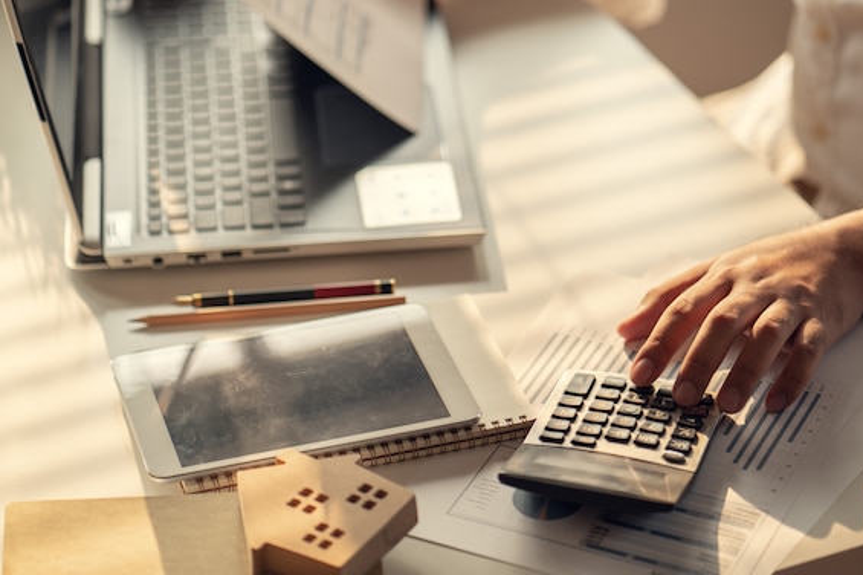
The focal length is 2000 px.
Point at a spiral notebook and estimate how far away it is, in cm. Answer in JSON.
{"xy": [480, 381], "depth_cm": 118.7}
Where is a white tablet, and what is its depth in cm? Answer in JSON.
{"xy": [290, 390], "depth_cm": 116.6}
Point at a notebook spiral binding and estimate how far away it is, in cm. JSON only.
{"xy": [394, 448], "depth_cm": 114.0}
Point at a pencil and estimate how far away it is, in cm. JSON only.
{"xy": [269, 311], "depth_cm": 126.3}
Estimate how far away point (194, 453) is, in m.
1.119
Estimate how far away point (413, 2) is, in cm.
161.4
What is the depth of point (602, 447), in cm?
111.1
